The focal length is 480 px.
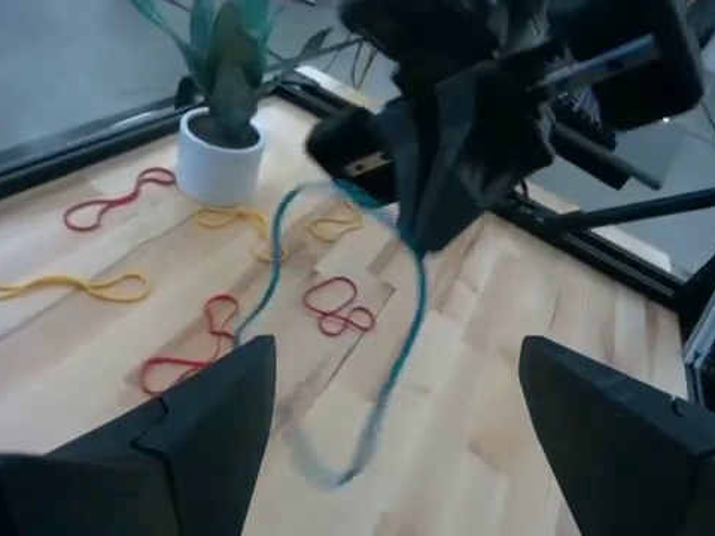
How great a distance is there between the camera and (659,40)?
17.3 centimetres

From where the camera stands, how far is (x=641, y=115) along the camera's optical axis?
0.647 feet

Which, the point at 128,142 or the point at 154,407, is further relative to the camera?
the point at 128,142

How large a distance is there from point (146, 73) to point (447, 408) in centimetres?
271.1

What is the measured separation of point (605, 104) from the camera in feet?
0.67

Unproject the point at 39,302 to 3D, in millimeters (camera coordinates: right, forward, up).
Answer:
(-262, 393, -29)

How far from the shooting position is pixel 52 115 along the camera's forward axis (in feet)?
6.76

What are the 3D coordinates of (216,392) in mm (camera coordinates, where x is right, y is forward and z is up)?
(-22, 75, -19)

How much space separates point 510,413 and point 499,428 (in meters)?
0.03

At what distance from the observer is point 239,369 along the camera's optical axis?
0.08m

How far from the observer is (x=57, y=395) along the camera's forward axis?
34.4 cm

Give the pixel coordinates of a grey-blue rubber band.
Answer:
(389, 350)

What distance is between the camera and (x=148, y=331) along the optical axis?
1.331 feet

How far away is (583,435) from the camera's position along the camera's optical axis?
82mm

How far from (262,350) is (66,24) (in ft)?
11.04

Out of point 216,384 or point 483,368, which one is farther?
point 483,368

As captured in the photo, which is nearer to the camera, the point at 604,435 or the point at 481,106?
the point at 604,435

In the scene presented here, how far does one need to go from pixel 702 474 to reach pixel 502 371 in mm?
468
